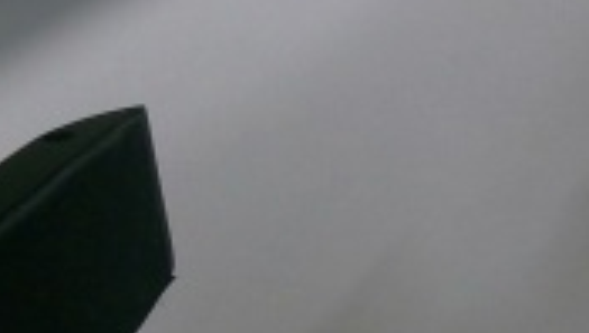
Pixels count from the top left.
[request] checking depth order, point x=21, y=65 or point x=466, y=264 nearer the camera?
A: point x=466, y=264 B: point x=21, y=65
[reply] A: point x=466, y=264
[request] Say the depth of point x=217, y=42.
A: 6.4 centimeters B: 18.1 centimeters C: 10.8 centimeters
[reply] B: 18.1 centimeters
[request] Taking point x=375, y=260 as the closer one, how much farther is point x=55, y=85?
A: 3.5 centimeters B: 1.7 centimeters
[reply] A: 3.5 centimeters
[request] Now find how far point x=132, y=25 is from point x=217, y=42.
A: 4.7 centimeters B: 10.3 centimeters C: 22.6 centimeters D: 2.1 centimeters
[reply] D: 2.1 centimeters
